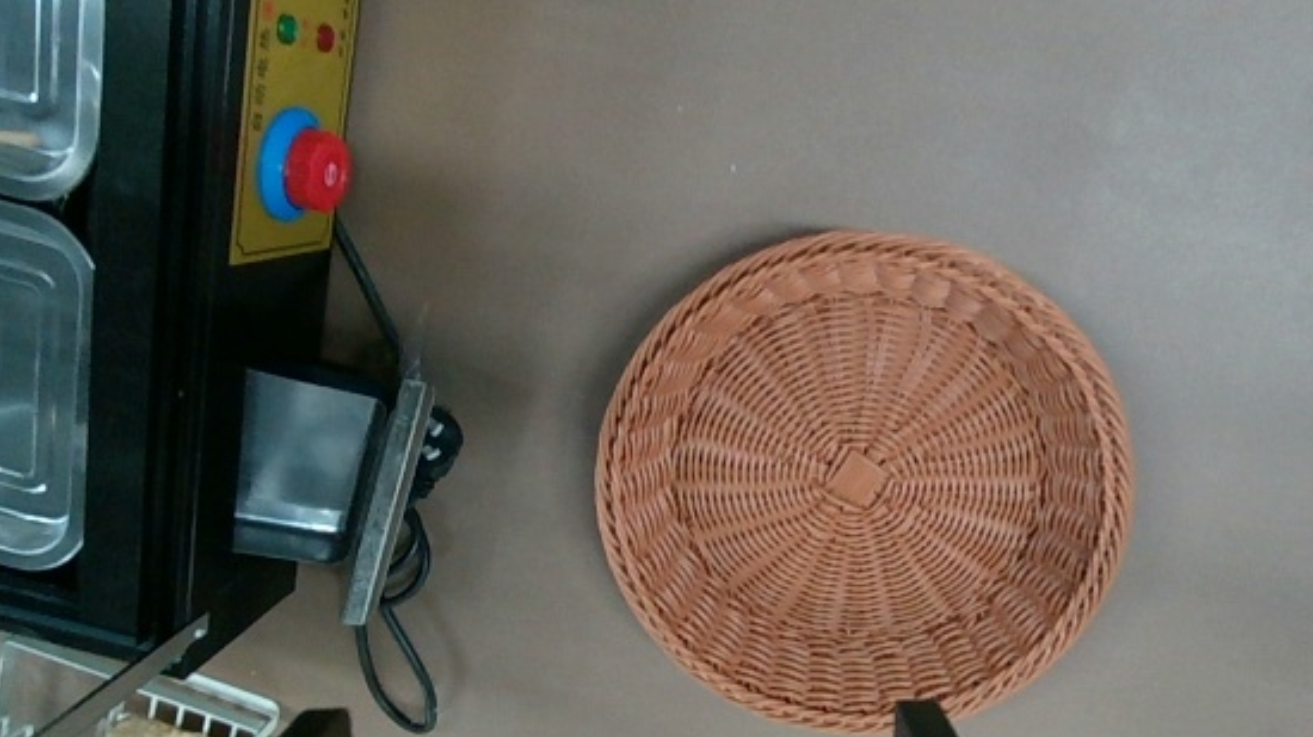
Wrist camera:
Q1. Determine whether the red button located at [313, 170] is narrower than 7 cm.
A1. Yes.

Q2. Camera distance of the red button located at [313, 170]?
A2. Approximately 46.0 cm.

